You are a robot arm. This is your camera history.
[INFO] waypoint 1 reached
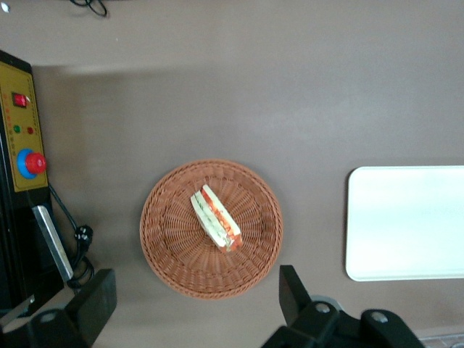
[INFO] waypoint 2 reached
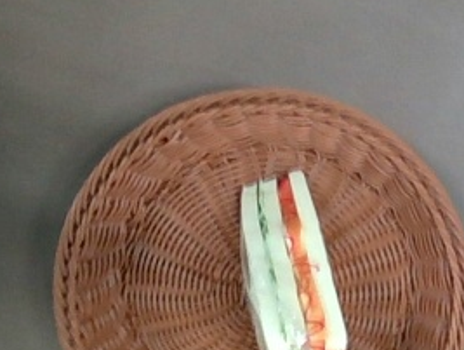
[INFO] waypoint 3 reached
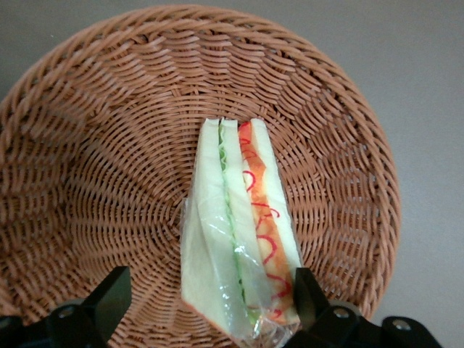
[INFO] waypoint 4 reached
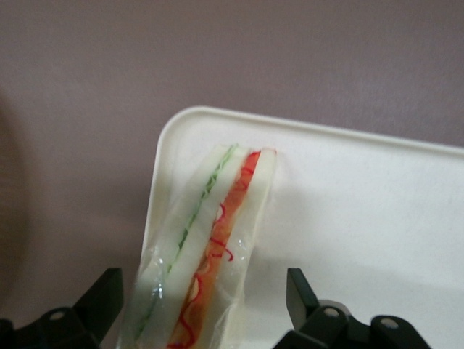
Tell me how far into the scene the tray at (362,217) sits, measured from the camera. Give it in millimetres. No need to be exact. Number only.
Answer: 198
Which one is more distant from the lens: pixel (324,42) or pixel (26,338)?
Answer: pixel (324,42)
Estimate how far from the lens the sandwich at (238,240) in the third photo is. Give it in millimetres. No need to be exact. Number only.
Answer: 146
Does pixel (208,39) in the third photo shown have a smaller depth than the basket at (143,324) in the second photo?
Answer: yes
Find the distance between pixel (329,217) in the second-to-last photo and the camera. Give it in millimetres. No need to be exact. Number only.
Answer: 234
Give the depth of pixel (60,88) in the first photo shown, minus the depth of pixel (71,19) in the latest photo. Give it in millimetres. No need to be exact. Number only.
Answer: 348
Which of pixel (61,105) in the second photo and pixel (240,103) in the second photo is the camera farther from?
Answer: pixel (61,105) in the second photo
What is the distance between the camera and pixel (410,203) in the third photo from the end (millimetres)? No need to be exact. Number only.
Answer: 463
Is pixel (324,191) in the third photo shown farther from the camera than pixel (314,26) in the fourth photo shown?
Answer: yes
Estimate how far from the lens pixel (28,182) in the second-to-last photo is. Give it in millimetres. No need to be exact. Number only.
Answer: 201
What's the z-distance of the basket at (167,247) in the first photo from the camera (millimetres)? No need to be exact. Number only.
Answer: 613
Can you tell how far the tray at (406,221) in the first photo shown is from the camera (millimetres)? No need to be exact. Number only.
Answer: 646
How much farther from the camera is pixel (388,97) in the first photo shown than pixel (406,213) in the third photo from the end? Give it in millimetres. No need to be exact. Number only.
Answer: 145
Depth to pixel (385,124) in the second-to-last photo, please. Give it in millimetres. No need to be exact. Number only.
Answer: 241
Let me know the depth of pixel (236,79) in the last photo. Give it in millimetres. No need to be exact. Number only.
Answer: 213
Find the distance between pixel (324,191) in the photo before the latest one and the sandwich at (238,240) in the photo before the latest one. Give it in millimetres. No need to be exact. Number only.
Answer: 116
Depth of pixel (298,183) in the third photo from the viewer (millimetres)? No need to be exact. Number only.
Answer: 231
